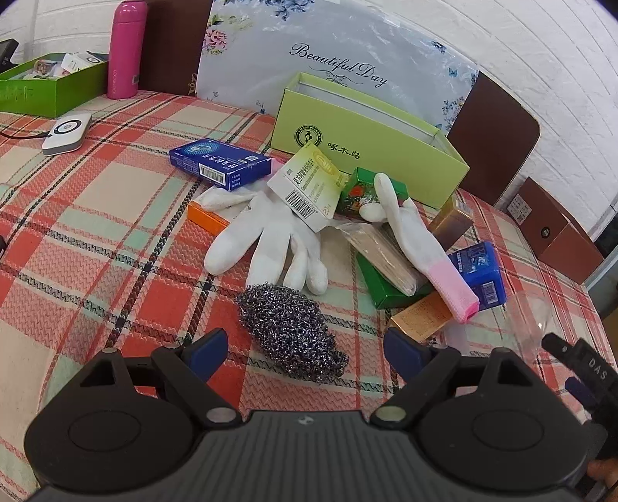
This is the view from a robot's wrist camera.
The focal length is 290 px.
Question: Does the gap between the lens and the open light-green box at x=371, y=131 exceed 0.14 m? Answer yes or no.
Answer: Yes

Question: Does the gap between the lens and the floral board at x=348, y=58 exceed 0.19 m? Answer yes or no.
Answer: Yes

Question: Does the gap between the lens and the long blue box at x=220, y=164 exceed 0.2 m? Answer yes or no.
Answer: Yes

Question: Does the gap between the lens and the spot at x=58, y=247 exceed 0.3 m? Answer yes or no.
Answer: No

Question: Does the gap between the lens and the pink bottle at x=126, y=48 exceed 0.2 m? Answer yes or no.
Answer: Yes

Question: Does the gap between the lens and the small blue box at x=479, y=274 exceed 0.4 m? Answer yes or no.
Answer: No

